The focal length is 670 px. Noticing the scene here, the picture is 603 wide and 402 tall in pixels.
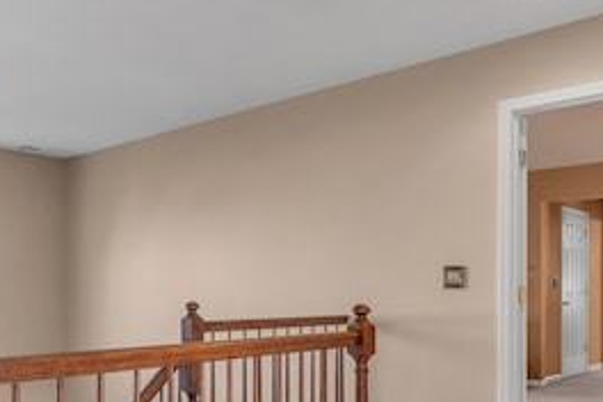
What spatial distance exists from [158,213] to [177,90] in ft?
4.75

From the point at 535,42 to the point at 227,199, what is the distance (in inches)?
94.7

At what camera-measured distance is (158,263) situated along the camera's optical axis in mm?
5594

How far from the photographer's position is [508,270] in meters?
3.47

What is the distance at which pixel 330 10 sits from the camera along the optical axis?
3288mm

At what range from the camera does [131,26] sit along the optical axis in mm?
3465

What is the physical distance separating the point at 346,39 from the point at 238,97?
1233 millimetres

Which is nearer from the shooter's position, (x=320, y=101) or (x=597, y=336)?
(x=320, y=101)

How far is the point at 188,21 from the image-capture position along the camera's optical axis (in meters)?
3.42

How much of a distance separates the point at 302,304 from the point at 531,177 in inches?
170

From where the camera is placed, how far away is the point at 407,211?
3955 mm

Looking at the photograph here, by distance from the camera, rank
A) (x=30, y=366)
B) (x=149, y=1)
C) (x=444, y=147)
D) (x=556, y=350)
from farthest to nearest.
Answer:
1. (x=556, y=350)
2. (x=444, y=147)
3. (x=149, y=1)
4. (x=30, y=366)

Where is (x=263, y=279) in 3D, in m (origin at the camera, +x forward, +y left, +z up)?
(4.74, 0.27, -0.57)

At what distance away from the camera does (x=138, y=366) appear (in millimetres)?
1704

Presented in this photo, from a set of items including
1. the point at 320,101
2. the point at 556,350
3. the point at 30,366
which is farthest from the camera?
the point at 556,350

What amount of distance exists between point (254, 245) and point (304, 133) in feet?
2.86

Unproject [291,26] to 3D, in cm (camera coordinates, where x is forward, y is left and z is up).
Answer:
(347, 6, 84)

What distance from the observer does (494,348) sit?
3.47m

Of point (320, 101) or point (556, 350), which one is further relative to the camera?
point (556, 350)

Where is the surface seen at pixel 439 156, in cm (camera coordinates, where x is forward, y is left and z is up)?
(385, -76, 23)

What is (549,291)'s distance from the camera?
7.58m

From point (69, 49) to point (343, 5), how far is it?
1.55 meters
